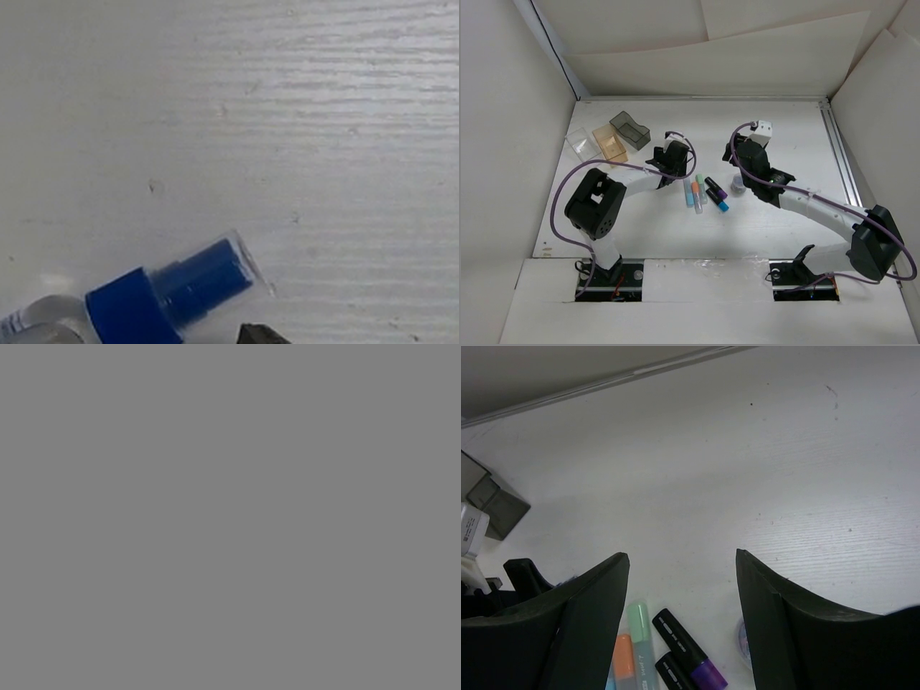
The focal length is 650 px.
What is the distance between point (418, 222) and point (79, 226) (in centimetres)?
8.9

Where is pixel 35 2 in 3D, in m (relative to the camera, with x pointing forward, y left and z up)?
(0.176, 0.053, 0.046)

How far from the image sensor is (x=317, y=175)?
0.174 m

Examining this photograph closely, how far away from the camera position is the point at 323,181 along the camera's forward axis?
17.4 cm

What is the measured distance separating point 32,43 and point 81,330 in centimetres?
7.8

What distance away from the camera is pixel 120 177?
172mm

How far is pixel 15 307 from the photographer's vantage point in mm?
168

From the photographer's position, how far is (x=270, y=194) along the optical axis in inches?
6.82

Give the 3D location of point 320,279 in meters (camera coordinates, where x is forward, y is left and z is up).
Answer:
(0.172, -0.023, -0.028)

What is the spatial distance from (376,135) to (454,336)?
5.6 centimetres

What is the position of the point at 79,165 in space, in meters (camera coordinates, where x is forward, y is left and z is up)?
(0.172, 0.040, 0.002)

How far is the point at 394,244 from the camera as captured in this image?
0.173m

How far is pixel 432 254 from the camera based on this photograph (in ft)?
0.568

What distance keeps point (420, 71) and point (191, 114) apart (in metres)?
0.059

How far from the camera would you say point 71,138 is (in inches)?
6.80

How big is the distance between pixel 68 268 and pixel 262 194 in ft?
0.182

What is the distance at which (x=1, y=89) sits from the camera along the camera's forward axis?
0.173 metres

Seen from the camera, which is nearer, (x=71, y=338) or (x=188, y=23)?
(x=71, y=338)

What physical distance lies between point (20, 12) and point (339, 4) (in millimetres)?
84
